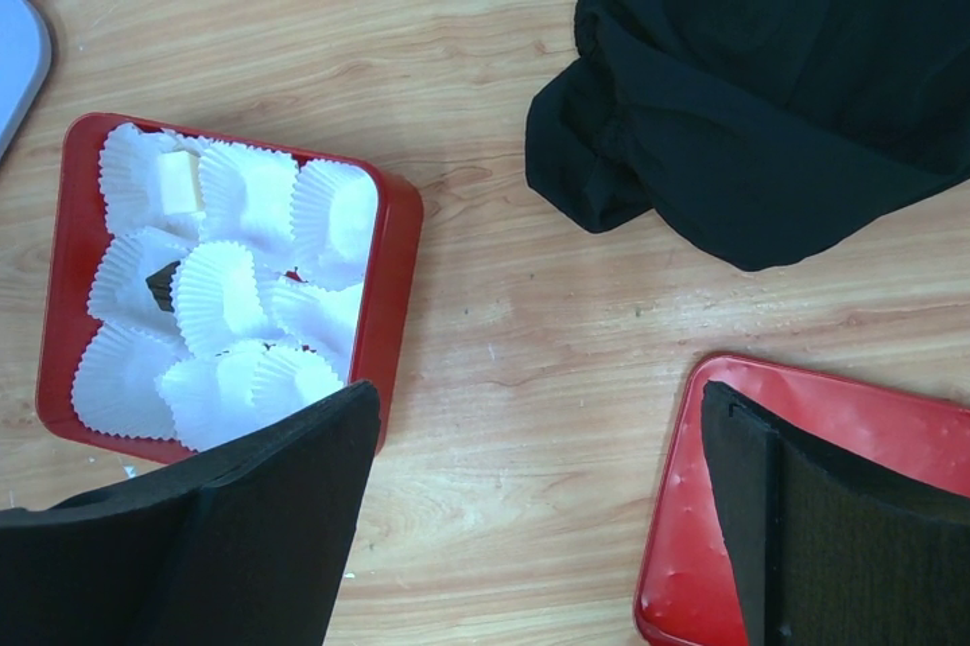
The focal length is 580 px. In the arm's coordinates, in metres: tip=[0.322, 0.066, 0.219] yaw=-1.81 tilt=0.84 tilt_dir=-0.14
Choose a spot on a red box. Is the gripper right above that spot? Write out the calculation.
Red box: pixel (81, 241)
Where the gripper would land: (588, 341)
Offset right in the picture ≈ -0.289 m
Offset up in the picture ≈ 0.058 m
Picture right, in the arm's axes = (cos(yaw), sin(yaw)) = (cos(-1.81), sin(-1.81)) = (-0.237, -0.972)
Picture up, in the arm's axes = (-sin(yaw), cos(yaw)) = (0.972, -0.237)
Move = offset right · picture right + offset up · picture up = -0.289 · (-0.237, -0.972) + 0.058 · (0.972, -0.237) = (0.125, 0.267) m
Goal = tip + move = (0.322, 0.066) + (0.125, 0.267) = (0.447, 0.333) m
Length of the move = √(0.125² + 0.267²) = 0.295 m
Lined up (within 0.02 m)? 0.295 ≥ 0.02, so no
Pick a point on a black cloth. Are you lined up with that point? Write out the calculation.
Black cloth: pixel (771, 117)
Where the gripper would land: (588, 341)
Offset right in the picture ≈ 0.086 m
Offset up in the picture ≈ 0.106 m
Picture right, in the arm's axes = (cos(yaw), sin(yaw)) = (cos(-1.81), sin(-1.81)) = (-0.237, -0.972)
Picture up, in the arm's axes = (-sin(yaw), cos(yaw)) = (0.972, -0.237)
Move = offset right · picture right + offset up · picture up = 0.086 · (-0.237, -0.972) + 0.106 · (0.972, -0.237) = (0.083, -0.109) m
Goal = tip + move = (0.322, 0.066) + (0.083, -0.109) = (0.405, -0.043) m
Length of the move = √(0.083² + (-0.109)²) = 0.137 m
Lined up (within 0.02 m)? 0.137 ≥ 0.02, so no
